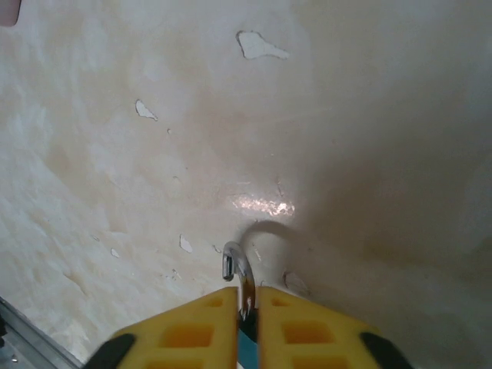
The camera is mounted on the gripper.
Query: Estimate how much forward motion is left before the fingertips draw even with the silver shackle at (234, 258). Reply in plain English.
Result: Roughly 0.6 inches.
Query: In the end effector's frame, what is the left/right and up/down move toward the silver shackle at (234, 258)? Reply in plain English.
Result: Adjust 0.2 inches to the left and 0.2 inches up.
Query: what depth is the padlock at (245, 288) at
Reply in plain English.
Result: The camera is 3.8 inches from the padlock at (245, 288).
